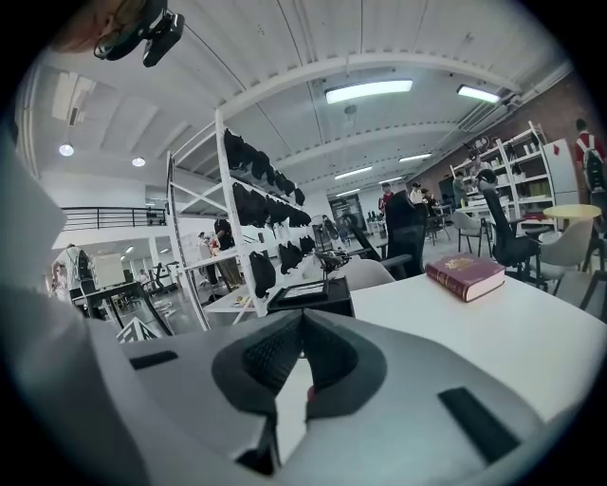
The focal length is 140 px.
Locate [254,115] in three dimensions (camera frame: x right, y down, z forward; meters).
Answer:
(-0.702, -1.797, 1.592)

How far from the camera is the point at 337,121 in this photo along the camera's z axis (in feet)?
6.96

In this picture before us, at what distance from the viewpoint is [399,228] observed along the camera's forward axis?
3.391ft

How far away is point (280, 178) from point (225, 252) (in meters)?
1.07

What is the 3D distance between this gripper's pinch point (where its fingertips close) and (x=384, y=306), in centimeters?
36.2

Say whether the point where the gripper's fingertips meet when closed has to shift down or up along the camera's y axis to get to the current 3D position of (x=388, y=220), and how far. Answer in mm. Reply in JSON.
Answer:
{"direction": "up", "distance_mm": 234}

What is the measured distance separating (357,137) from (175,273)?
656.9 cm

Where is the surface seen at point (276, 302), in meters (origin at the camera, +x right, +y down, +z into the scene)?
(-0.082, 0.185, 0.405)

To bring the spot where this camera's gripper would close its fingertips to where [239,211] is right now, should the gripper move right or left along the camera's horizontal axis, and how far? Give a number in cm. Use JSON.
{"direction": "left", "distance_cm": 34.2}

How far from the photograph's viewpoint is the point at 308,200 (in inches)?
178.38

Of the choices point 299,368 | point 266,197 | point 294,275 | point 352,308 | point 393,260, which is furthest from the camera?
point 294,275

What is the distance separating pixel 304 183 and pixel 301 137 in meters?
2.06

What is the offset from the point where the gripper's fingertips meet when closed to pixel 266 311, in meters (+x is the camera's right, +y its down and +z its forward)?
(-0.208, 0.352, 0.645)

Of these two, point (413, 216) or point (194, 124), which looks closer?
point (413, 216)

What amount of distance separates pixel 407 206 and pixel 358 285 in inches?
27.27

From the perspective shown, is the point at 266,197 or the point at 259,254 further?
the point at 266,197

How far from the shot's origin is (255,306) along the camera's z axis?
714 mm

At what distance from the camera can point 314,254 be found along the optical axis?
233.2cm

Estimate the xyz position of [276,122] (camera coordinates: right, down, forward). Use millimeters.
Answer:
(-437, -1891, 1886)

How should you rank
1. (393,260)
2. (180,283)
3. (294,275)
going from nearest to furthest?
(393,260)
(294,275)
(180,283)

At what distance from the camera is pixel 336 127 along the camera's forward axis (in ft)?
7.61

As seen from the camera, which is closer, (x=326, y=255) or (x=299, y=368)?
(x=299, y=368)

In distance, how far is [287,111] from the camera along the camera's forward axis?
5.594 ft

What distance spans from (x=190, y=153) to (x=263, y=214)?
77.8 centimetres

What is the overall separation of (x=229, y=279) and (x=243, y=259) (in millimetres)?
2132

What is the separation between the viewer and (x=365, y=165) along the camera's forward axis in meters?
4.08

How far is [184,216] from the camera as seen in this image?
0.93 metres
